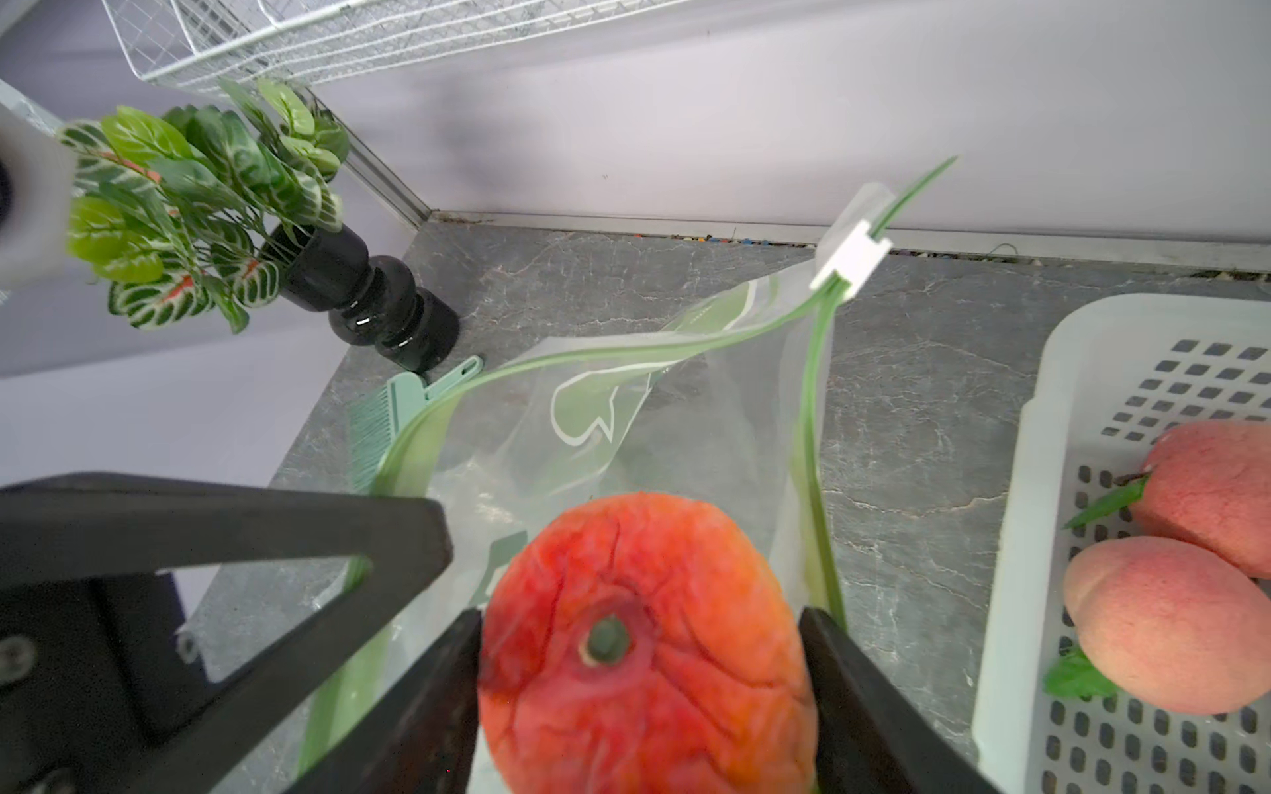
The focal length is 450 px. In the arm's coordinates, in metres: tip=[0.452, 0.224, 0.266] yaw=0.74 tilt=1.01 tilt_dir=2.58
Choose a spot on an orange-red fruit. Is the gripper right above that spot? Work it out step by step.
Orange-red fruit: at (695, 718)
Where the gripper would land: (641, 640)
Error right in the image ≈ 0.016 m
Error up in the image ≈ -0.011 m
Image right, in the arm's axes = (cos(yaw), sin(yaw)) = (cos(0.74), sin(0.74)) = (0.738, 0.674)
Image up, in the arm's axes = (-sin(yaw), cos(yaw)) = (-0.674, 0.738)
Move = error right * image right + error up * image up = 0.016 * (0.738, 0.674) + (-0.011) * (-0.674, 0.738) = (0.019, 0.003) m
Goal = tip + move = (0.452, 0.224) + (0.019, 0.003) = (0.471, 0.227) m
Length of the move = sqrt(0.019^2 + 0.003^2) = 0.019 m
Lined up (within 0.02 m)? 0.019 < 0.02, so yes
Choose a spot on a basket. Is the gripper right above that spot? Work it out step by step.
Basket: at (1149, 362)
Where the gripper would land: (641, 640)
Error right in the image ≈ 0.204 m
Error up in the image ≈ 0.116 m
Image right, in the arm's axes = (cos(yaw), sin(yaw)) = (cos(0.74), sin(0.74)) = (0.738, 0.674)
Image up, in the arm's axes = (-sin(yaw), cos(yaw)) = (-0.674, 0.738)
Move = error right * image right + error up * image up = 0.204 * (0.738, 0.674) + 0.116 * (-0.674, 0.738) = (0.072, 0.223) m
Goal = tip + move = (0.452, 0.224) + (0.072, 0.223) = (0.524, 0.447) m
Length of the move = sqrt(0.072^2 + 0.223^2) = 0.234 m
Lined up (within 0.02 m)? 0.234 >= 0.02, so no
